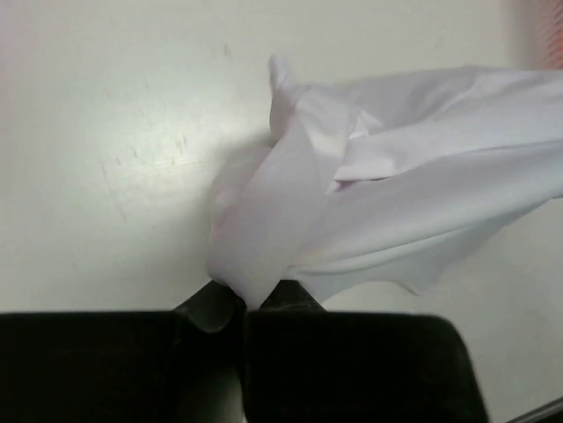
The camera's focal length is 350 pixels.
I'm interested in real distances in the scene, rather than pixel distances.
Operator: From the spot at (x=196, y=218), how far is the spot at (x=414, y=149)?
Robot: 0.222m.
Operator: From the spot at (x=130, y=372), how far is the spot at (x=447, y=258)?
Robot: 0.480m.
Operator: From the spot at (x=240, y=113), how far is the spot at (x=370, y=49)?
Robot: 0.180m.
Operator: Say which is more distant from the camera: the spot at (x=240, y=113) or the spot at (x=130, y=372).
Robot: The spot at (x=240, y=113).
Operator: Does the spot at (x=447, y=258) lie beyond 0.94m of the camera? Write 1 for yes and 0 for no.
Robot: 0
